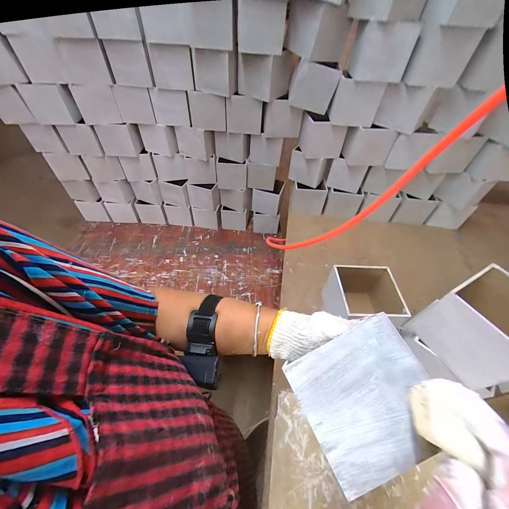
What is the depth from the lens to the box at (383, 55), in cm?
59.0
